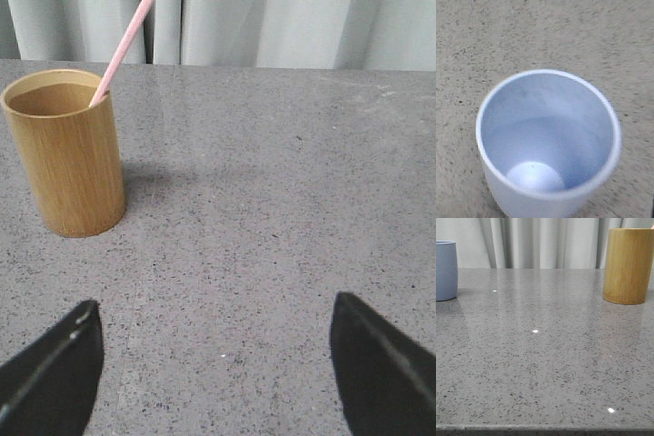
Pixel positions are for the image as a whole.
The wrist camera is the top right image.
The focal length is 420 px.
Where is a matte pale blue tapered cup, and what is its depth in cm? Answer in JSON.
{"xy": [548, 146], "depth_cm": 31.2}
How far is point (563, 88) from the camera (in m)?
0.258
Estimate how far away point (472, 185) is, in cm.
32.2
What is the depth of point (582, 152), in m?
0.282
